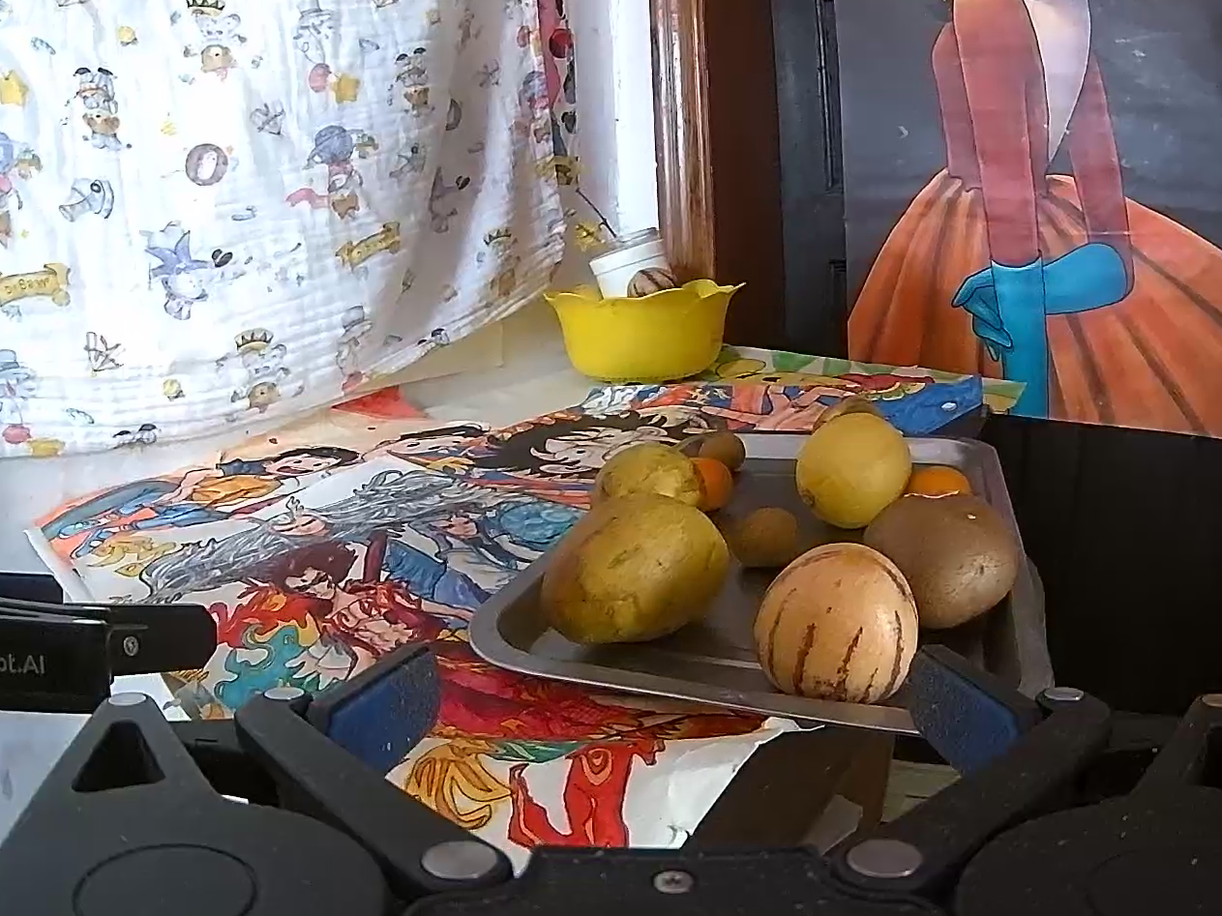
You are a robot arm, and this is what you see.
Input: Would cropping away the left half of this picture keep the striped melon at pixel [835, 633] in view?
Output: yes
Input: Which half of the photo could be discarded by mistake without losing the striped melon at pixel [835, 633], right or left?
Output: left
